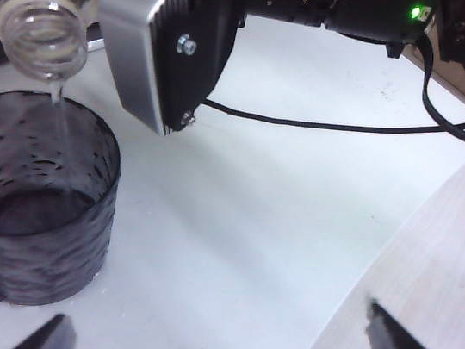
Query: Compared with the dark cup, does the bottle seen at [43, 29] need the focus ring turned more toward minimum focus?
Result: yes
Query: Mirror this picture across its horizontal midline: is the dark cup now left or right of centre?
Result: left
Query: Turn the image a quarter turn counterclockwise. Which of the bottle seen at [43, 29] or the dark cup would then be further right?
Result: the dark cup
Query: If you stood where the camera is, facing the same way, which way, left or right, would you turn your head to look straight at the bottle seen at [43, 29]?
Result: left
